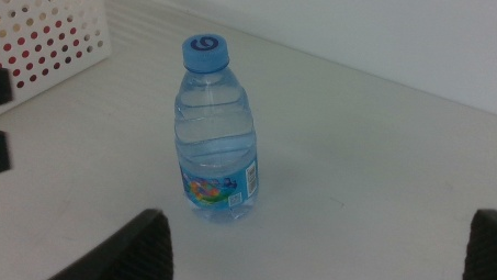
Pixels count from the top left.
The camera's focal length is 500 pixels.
Input: sideways move needed to align with the bottle? A rough figure will do. Don't use digits.
Output: Seven centimetres to the left.
Input: Which way is the blue cap from the fingertips, left or right, and how far? A rough figure will do. Don't use digits.
Output: Seven centimetres to the left.
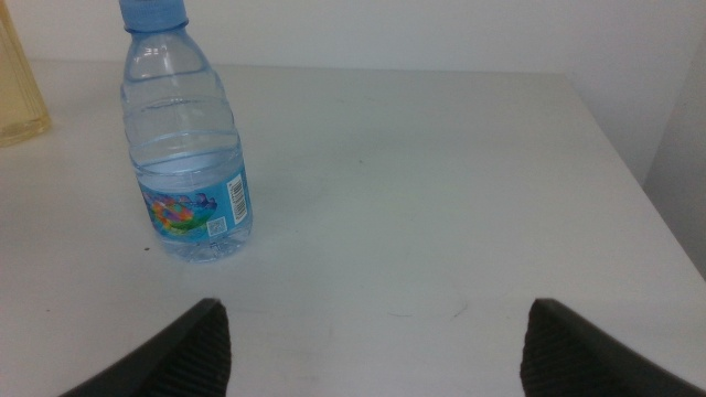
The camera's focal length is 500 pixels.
Input: sideways move needed to align with the blue cap? A rough figure will do. Don't use digits.
Output: Eleven centimetres to the left.
